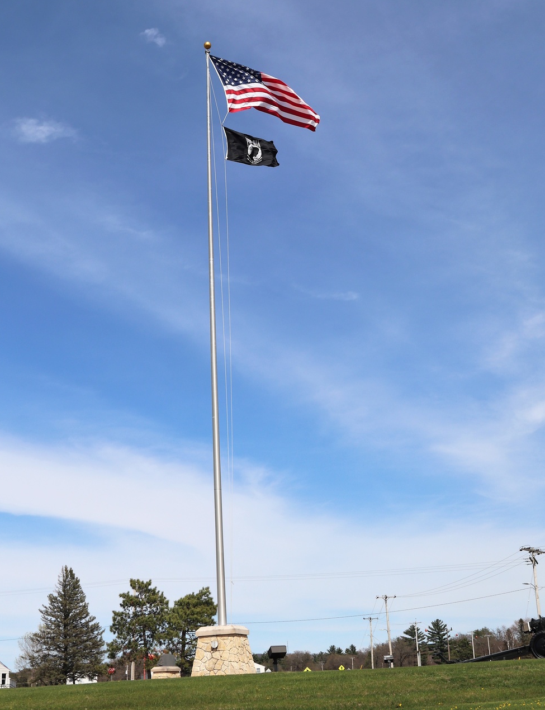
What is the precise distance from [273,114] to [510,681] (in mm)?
18917

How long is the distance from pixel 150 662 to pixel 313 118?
43.5 metres

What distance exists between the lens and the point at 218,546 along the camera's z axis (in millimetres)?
20660

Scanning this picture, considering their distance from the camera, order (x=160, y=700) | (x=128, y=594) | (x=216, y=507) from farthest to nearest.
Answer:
(x=128, y=594) → (x=216, y=507) → (x=160, y=700)

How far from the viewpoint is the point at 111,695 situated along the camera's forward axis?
17.4 m

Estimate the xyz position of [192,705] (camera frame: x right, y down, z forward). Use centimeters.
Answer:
(-191, 832, 1608)

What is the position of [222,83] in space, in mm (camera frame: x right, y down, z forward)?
(-1742, -9418, 23462)

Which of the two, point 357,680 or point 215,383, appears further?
point 215,383

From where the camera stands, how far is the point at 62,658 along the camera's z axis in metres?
56.2

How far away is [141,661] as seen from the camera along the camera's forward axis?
5433 centimetres

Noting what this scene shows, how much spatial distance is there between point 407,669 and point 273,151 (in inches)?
684

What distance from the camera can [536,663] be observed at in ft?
61.6

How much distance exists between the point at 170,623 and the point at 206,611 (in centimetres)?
291

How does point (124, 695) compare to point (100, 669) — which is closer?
point (124, 695)

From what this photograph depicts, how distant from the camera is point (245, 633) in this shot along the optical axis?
2020 centimetres

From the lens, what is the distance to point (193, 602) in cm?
5399

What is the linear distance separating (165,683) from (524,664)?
9849 millimetres

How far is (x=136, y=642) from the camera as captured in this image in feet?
175

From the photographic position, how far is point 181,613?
5309 centimetres

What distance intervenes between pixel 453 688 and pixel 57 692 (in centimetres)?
1045

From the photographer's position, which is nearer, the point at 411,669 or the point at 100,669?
the point at 411,669

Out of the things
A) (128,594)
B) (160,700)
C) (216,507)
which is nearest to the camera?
(160,700)

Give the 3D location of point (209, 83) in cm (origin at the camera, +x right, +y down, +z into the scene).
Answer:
(-235, -1011, 2518)
